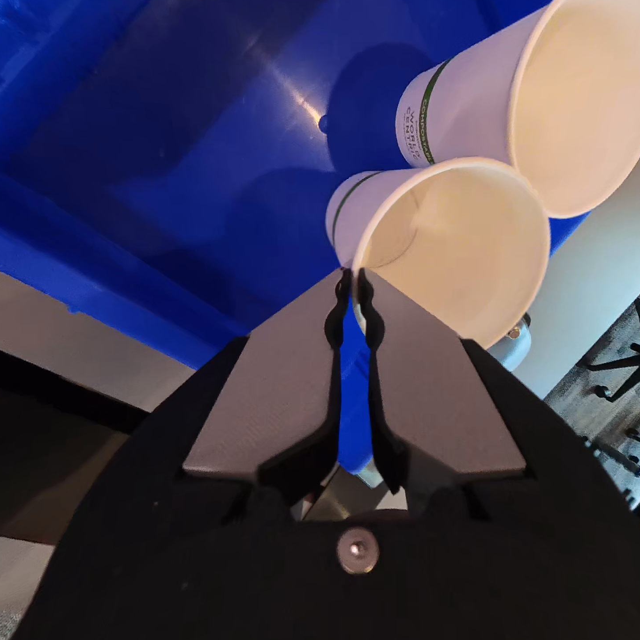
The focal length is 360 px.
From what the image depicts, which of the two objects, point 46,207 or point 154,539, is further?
point 46,207

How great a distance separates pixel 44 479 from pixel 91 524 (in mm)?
241

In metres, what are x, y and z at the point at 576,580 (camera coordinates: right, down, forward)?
(0.034, 0.034, 0.045)

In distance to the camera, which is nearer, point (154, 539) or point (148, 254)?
point (154, 539)

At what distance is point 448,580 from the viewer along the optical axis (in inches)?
1.84

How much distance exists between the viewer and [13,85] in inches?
5.24

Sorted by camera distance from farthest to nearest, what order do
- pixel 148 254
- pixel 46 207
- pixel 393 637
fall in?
1. pixel 148 254
2. pixel 46 207
3. pixel 393 637

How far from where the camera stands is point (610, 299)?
1.203 ft

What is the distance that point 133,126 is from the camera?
0.18 m

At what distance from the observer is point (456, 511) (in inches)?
2.23

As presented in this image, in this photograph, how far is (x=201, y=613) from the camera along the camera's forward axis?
0.05m

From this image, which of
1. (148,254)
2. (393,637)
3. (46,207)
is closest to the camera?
(393,637)

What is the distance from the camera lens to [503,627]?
0.139 feet

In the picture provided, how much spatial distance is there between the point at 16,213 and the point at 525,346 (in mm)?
371

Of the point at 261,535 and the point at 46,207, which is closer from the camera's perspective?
the point at 261,535

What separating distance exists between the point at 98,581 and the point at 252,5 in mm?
228

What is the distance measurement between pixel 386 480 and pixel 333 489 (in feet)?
0.96

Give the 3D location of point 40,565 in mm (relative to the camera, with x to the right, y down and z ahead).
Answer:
(-188, 167, 276)

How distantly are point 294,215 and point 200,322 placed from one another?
0.09 metres

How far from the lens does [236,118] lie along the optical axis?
7.64 inches

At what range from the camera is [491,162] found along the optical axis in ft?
0.40

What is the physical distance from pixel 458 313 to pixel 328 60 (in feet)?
0.52

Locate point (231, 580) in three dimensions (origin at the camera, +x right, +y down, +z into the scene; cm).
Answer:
(-1.1, 3.4, 5.0)
